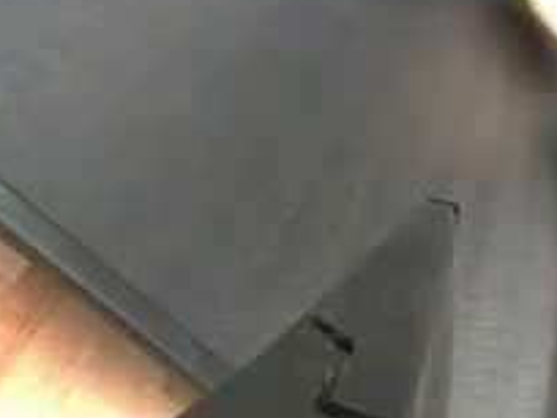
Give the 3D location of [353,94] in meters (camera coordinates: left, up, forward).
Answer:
(-0.031, 0.047, 0.366)

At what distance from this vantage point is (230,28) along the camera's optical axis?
13.24 inches

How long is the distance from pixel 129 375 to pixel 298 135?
0.403 feet

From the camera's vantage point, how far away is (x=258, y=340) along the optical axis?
26.3cm

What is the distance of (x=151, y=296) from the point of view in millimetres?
249

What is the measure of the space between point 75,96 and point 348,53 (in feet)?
0.471

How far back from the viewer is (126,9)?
0.305 m

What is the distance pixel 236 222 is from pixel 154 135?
37 mm

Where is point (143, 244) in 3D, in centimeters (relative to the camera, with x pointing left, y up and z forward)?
(3.6, -0.9, 25.8)

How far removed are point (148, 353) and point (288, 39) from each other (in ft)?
0.568

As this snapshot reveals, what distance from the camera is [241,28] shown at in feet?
1.115

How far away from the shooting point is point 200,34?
32.2 cm

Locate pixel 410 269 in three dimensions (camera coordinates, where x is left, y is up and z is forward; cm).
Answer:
(-1.3, -0.6, 8.5)

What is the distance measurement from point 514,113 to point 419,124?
94 mm

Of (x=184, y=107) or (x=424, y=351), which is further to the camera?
(x=184, y=107)

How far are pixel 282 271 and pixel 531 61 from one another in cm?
28.7

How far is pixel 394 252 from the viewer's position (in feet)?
0.293

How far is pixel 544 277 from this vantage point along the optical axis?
38.8cm

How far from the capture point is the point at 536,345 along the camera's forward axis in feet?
1.174
